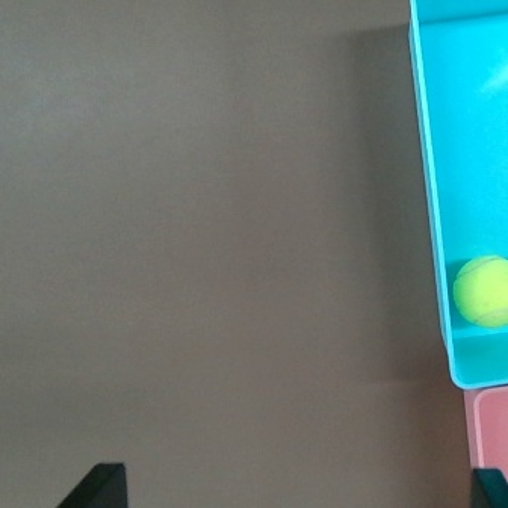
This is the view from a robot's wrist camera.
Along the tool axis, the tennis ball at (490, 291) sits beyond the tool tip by 35 centimeters.
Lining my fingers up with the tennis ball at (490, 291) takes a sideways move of 14 centimeters right.
